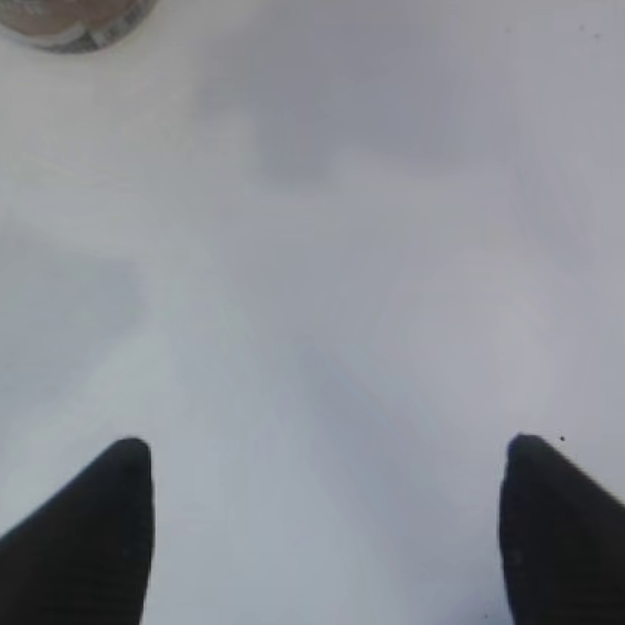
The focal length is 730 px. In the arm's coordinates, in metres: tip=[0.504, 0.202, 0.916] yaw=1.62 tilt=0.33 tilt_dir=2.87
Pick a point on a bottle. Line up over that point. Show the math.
Bottle: at (66, 6)
Going straight down, the gripper lands at: (279, 361)
Gap right in the image: about -0.061 m
Gap up in the image: about 0.104 m
Image right, in the arm's axes = (cos(yaw), sin(yaw)) = (cos(1.62), sin(1.62)) = (-0.049, 0.999)
Image up, in the arm's axes = (-sin(yaw), cos(yaw)) = (-0.999, -0.049)
Move = gap right * image right + gap up * image up = -0.061 * (-0.049, 0.999) + 0.104 * (-0.999, -0.049) = (-0.101, -0.066) m
New position = tip + move = (0.504, 0.202) + (-0.101, -0.066) = (0.403, 0.136) m
Distance to move = sqrt((-0.101)^2 + (-0.066)^2) = 0.121 m
Lined up to begin with (within 0.02 m)? 0.121 >= 0.02, so no
